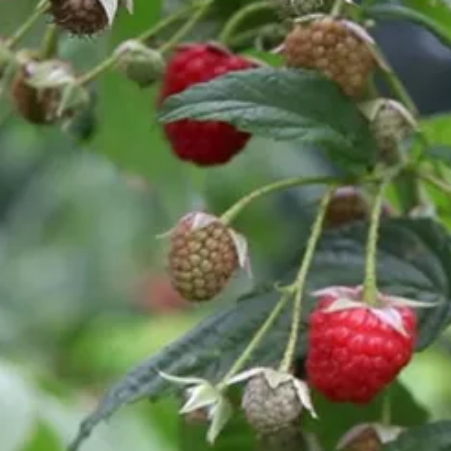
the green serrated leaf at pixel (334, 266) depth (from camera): 49.6 centimeters
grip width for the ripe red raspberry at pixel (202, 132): 1.8 centimeters
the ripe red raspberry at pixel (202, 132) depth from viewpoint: 49.5 centimeters
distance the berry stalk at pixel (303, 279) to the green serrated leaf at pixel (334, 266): 2.3 centimeters
